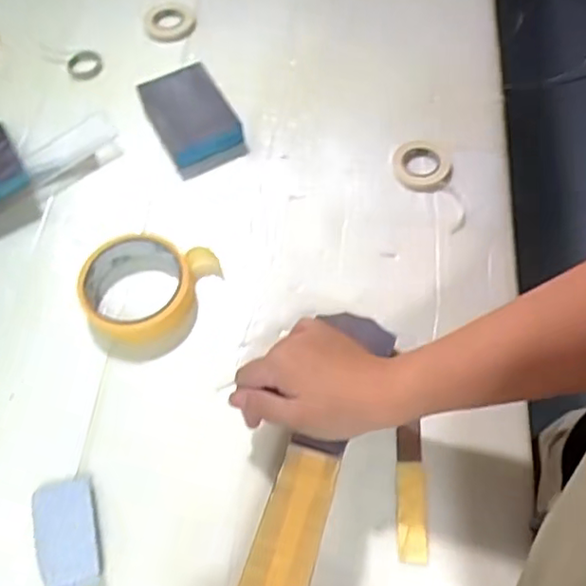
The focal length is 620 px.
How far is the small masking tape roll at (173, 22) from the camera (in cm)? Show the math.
Edges: (143, 21), (196, 21)
True size: about 5.7 cm
Apparent size = 196 - 143 = 53 px
Distance from the camera = focal length * true size / apparent size = 620 * 5.7 / 53 = 66.7 cm
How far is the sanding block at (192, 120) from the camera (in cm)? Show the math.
Edges: (170, 72), (217, 166)
True size: about 10.0 cm
Apparent size = sqrt((217 - 170)^2 + (166 - 72)^2) = 105 px
Distance from the camera = focal length * true size / apparent size = 620 * 10.0 / 105 = 59.0 cm
